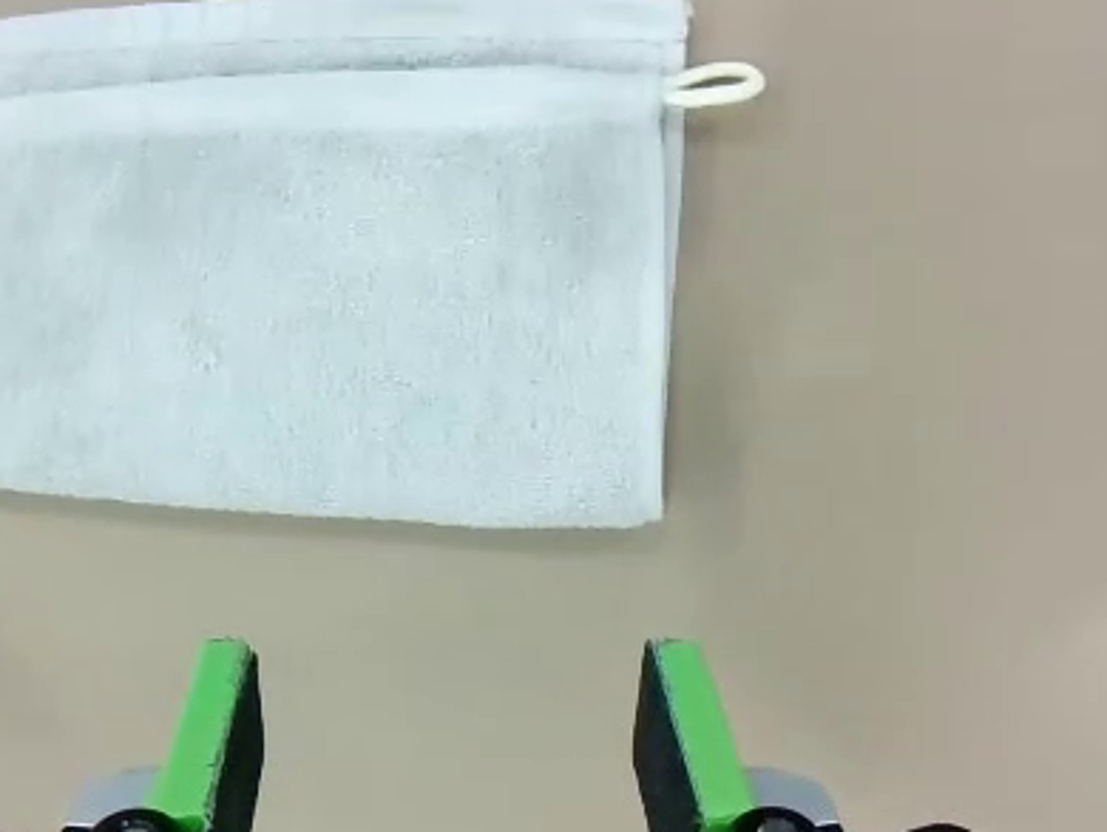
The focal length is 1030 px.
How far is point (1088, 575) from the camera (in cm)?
31.3
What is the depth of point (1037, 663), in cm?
31.8
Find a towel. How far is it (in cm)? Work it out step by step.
Location: (262, 254)
Edge pixels: (219, 507), (239, 2)
Span in pixels = sqrt((239 - 219)^2 + (507 - 2)^2) = 505 px
True span: about 18.5 cm
Depth = focal length * true span / span in pixels = 1030 * 18.5 / 505 = 37.7 cm
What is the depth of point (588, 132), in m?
0.333
